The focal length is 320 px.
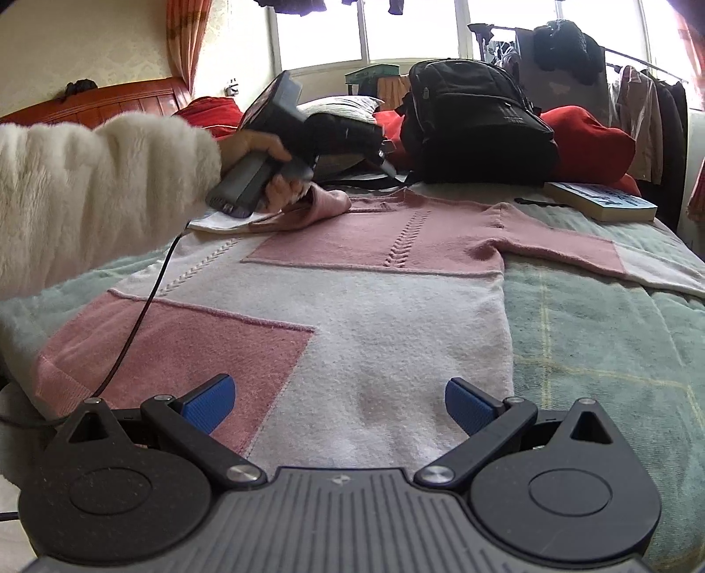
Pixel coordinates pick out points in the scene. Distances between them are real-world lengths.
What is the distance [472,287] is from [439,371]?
0.105 m

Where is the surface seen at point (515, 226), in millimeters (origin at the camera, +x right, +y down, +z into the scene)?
(231, -101, 383)

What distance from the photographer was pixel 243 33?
1.797 metres

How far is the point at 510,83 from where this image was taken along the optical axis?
22.99 inches

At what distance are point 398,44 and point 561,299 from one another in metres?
2.612

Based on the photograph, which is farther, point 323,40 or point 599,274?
point 323,40

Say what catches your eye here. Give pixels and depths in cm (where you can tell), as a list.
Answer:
- green checked bedspread [594, 344]: 20.6 cm
- black backpack [476, 132]: 53.5 cm
- cable [131, 334]
- book [604, 201]: 48.0 cm
- folded sleeve [321, 204]: 43.0 cm

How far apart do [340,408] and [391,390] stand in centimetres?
3.3

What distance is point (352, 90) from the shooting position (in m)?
1.846

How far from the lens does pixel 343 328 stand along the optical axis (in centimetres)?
24.7

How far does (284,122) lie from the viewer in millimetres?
301

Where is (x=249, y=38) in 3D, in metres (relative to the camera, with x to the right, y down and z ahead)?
(-0.724, -2.088, 1.892)

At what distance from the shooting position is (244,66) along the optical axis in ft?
6.349

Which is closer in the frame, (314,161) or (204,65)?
(314,161)

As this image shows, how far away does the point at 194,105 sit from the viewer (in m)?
1.150

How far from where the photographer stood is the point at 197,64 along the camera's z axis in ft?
4.515

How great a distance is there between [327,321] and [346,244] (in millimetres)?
147

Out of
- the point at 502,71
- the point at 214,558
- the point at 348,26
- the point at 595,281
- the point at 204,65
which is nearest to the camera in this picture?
the point at 214,558
